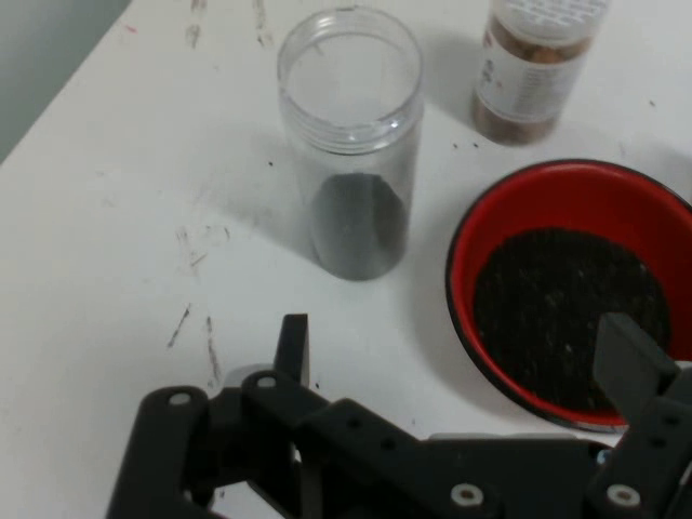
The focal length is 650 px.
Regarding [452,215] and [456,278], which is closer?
[456,278]

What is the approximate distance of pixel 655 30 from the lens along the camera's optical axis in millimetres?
486

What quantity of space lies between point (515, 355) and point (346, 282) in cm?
11.6

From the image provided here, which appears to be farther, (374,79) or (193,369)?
(193,369)

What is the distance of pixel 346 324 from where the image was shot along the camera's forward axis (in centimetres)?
41.2

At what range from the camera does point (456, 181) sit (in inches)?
17.59

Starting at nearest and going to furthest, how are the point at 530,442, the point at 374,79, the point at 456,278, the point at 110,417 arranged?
1. the point at 530,442
2. the point at 374,79
3. the point at 456,278
4. the point at 110,417

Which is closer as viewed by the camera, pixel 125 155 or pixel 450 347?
pixel 450 347

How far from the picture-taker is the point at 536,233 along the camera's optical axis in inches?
16.00

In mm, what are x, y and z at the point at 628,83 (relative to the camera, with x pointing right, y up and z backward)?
(201, 125, -470)

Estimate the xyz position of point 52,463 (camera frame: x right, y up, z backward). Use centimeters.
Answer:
(-17.3, -12.1, -38.9)

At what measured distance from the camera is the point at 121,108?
47.9cm

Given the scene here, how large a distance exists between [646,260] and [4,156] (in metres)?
0.572

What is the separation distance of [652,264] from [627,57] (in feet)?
0.565

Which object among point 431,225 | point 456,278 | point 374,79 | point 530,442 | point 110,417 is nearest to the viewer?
point 530,442

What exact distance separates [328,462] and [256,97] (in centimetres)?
39.9

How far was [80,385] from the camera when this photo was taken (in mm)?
406

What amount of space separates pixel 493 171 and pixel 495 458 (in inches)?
14.06

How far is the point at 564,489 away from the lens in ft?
0.340

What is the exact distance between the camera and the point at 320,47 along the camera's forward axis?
27.4 cm

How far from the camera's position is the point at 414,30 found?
0.494 meters

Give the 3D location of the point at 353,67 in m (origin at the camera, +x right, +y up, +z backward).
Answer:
(0.003, 0.081, -0.276)

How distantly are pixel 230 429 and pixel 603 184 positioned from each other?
0.316m
